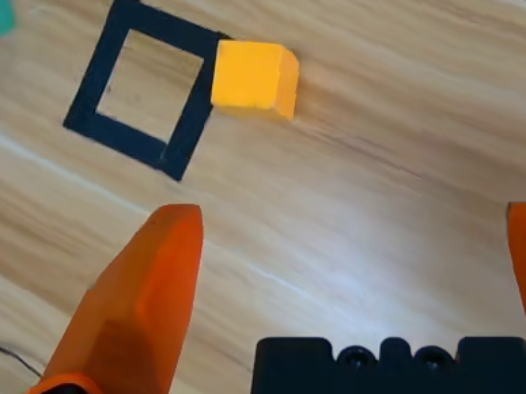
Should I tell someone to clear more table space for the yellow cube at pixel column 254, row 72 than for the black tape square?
No.

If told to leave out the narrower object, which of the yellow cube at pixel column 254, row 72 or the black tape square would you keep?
The black tape square.

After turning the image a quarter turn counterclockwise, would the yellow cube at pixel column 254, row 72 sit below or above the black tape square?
Above.

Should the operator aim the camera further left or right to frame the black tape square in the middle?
Left.

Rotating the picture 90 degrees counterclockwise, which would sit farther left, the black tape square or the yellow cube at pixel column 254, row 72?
The yellow cube.

